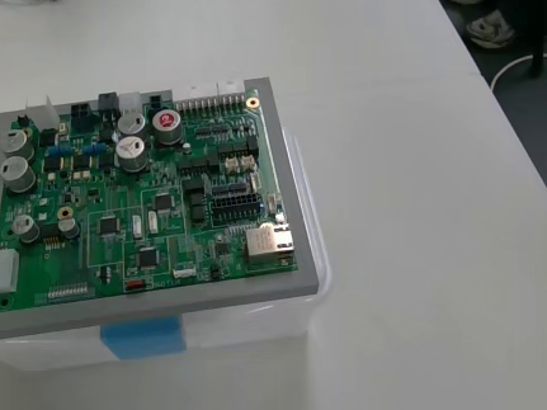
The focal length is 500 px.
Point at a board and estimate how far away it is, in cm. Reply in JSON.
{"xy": [220, 198], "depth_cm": 29.5}
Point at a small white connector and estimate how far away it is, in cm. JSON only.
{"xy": [4, 268], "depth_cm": 27.6}
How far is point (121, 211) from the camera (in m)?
0.300
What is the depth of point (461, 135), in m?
0.495
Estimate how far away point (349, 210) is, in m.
0.456
